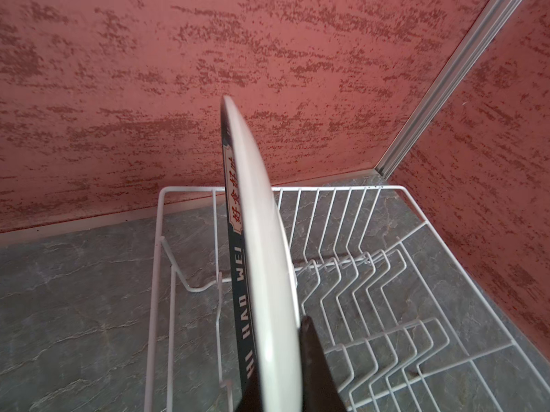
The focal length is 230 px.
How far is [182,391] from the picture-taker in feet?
0.77

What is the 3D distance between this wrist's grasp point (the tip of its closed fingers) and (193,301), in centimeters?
22.2

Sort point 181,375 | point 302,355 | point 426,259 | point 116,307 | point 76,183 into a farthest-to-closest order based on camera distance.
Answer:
point 426,259 → point 76,183 → point 116,307 → point 181,375 → point 302,355

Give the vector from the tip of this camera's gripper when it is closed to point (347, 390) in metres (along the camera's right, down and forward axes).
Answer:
(0.078, 0.145, 0.165)

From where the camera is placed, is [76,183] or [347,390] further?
[76,183]

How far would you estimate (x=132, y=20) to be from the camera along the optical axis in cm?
19.9

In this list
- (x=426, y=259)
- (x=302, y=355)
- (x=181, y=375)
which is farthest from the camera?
(x=426, y=259)

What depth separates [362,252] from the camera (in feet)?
1.28

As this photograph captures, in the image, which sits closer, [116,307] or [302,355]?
[302,355]

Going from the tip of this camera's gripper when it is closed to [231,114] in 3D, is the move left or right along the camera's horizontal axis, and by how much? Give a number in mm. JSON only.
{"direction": "left", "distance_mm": 21}

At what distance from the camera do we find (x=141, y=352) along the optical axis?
0.24 meters

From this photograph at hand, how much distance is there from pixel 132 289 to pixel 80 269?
6.1cm

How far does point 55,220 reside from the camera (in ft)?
1.00

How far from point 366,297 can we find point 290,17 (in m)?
0.36

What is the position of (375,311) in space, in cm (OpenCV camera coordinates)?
(14.3, 14.1, 32.6)

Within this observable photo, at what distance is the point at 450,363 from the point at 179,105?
0.47 metres

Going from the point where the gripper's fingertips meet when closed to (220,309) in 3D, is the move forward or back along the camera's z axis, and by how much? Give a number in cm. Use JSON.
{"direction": "forward", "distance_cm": 18.8}

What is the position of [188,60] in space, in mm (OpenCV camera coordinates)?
(-88, -140, 239)

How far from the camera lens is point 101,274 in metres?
0.28

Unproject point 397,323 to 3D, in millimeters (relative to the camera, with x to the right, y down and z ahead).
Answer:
(174, 157, 325)

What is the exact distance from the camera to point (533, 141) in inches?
14.62

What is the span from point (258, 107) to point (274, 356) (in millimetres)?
303

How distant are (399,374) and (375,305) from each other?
0.261ft

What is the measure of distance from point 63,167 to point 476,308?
0.62 metres

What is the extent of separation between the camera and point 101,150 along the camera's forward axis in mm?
270

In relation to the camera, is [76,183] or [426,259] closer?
[76,183]

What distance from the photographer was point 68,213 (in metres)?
0.32
